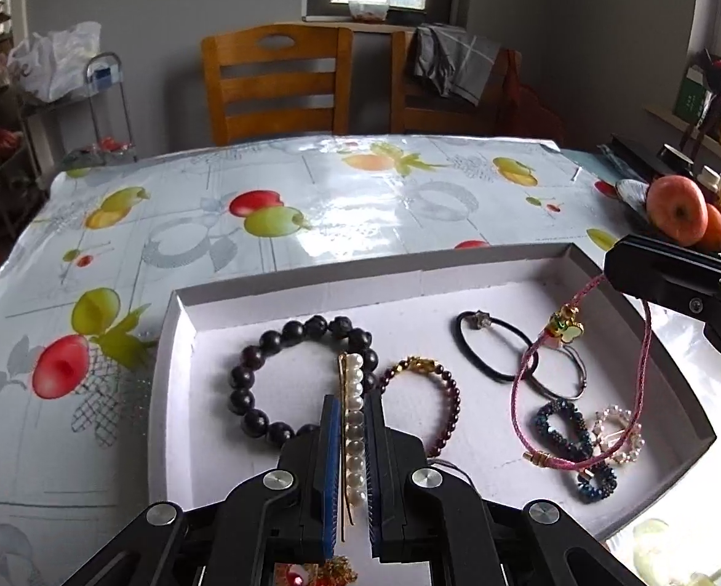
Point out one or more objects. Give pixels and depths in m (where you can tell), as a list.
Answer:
- pale pearl ring [622, 436]
- pink cord bracelet [582, 393]
- shallow white tray [293, 292]: 0.232 m
- fruit-patterned bench [354, 202]: 0.365 m
- black hair tie [493, 344]
- pearl hair clip [352, 430]: 0.121 m

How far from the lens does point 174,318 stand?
0.20 metres

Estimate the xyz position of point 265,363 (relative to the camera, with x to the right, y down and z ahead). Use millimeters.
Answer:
(-56, 41, 215)

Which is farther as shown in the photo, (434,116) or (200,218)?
(434,116)

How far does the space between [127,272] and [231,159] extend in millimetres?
222

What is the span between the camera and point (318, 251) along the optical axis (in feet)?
0.99

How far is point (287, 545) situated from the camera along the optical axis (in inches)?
2.48

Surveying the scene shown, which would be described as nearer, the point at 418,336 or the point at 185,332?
the point at 185,332

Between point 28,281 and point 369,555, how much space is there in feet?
1.19

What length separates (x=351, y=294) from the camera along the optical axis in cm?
24.6

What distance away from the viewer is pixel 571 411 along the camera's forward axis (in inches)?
7.69

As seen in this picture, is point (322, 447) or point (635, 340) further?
point (635, 340)

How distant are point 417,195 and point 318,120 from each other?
31.19 inches

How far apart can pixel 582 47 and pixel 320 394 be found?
1.41 metres

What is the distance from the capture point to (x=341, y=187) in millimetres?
388

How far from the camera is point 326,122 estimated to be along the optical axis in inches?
41.24

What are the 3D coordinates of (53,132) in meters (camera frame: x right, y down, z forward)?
(-1.042, -0.572, 0.889)

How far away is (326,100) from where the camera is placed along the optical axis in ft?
3.49
